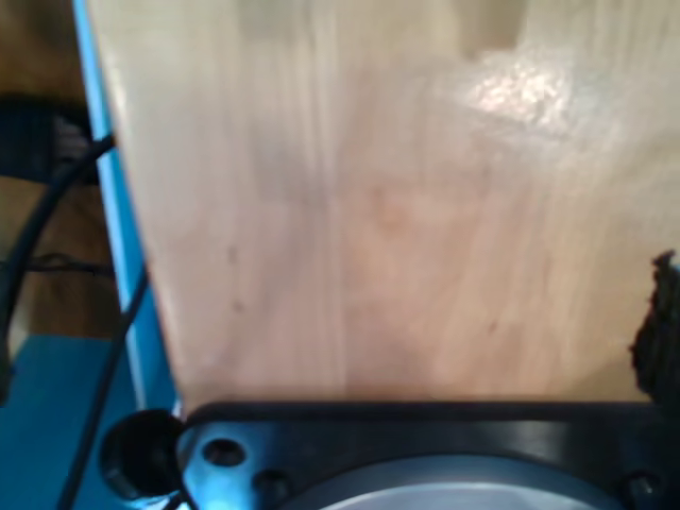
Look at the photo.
**Question:** Camera distance of point (44, 311)? Answer in cm. Just the number.
**Answer:** 132.2

**Question:** What depth would a depth sensor at the camera report for point (237, 118)? Answer in cm. Just the number.
**Answer:** 12.6

**Question:** Which of point (133, 101) and point (282, 451) is at the front, depth-wise?
**Answer:** point (133, 101)

**Question:** What's the camera's distance to point (451, 337)? Answer in cm. Just the number.
**Answer:** 15.6

**Question:** Tell me the distance from the viewpoint to point (22, 29). Answer in cm. Just the number.
**Answer:** 97.7

**Question:** Compute the depth of point (355, 62) in camera coordinates. Answer in cm. Just the number.
**Answer:** 11.9

